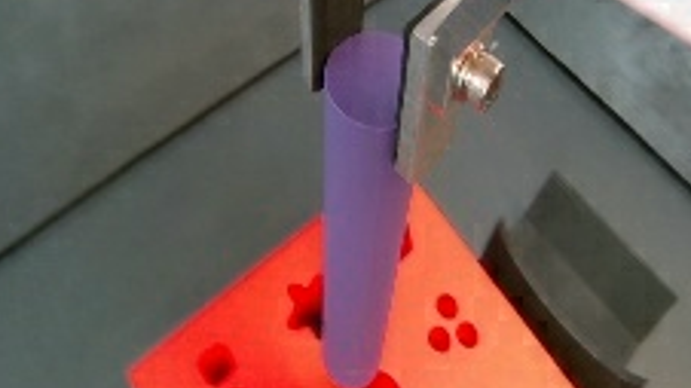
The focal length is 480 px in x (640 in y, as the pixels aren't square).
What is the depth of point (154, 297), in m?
0.369
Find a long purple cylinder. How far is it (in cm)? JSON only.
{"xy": [365, 203], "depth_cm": 17.1}
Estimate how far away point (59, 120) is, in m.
0.379
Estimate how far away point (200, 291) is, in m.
0.374
